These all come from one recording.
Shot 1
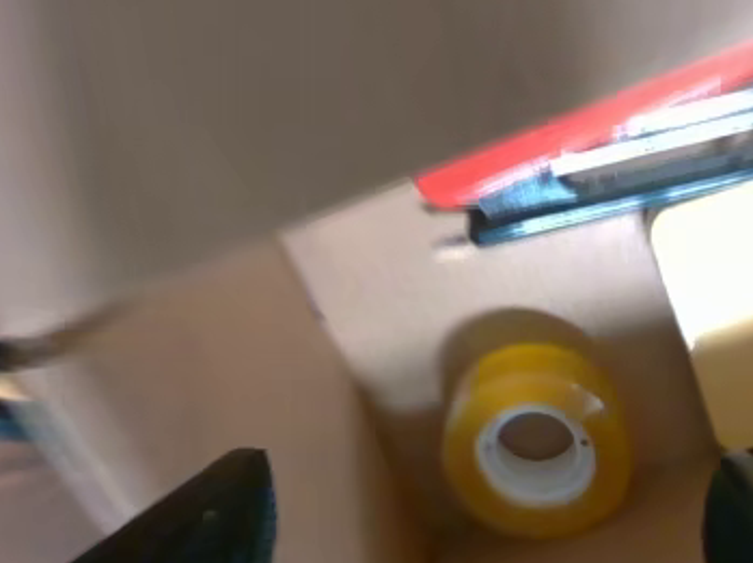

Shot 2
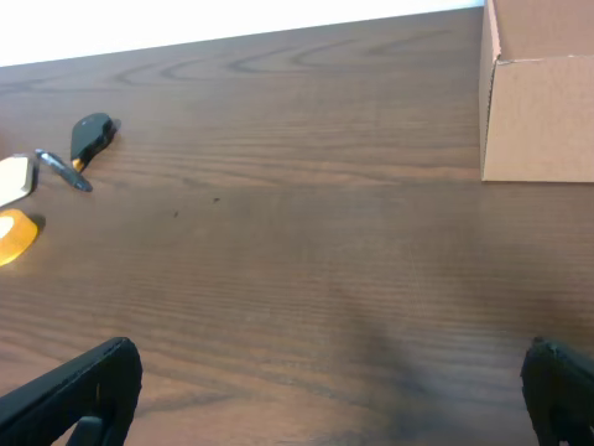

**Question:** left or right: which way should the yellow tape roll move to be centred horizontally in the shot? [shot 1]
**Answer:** left

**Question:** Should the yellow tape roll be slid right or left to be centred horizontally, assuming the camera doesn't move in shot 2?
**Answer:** right

